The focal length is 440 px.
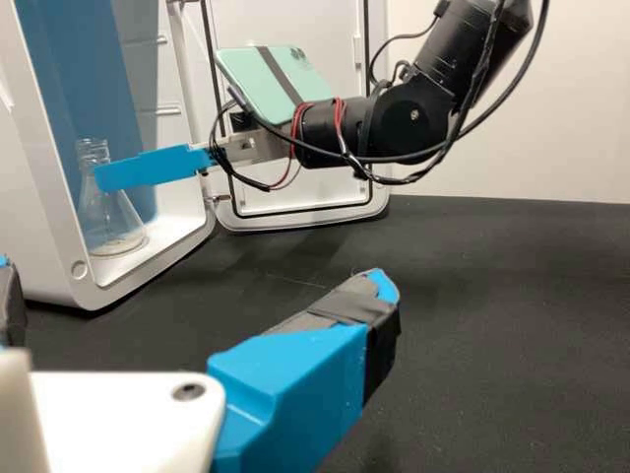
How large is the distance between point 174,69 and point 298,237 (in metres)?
0.281

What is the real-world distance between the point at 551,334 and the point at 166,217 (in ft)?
1.732

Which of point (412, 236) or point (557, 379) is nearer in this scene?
point (557, 379)

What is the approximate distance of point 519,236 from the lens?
582 millimetres

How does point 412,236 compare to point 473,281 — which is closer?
point 473,281

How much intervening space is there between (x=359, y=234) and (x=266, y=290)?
19.3 cm

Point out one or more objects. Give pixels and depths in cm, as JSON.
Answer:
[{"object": "flask", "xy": [103, 207], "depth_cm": 55.5}]

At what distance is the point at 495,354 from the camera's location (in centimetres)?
36.3

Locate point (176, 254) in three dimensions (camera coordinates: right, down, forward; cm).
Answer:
(-18.1, 2.2, 58.8)

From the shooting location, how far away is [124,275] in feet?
1.648

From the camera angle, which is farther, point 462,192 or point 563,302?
point 462,192

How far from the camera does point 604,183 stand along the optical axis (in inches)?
26.69

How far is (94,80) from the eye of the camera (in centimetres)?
58.5

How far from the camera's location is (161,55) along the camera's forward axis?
591mm

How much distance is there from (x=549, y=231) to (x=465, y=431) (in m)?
0.392

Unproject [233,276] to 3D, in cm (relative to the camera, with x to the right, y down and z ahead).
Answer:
(-9.7, 4.7, 53.8)

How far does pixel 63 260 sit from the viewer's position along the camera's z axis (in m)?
0.427

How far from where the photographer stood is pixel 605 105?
64.3 cm
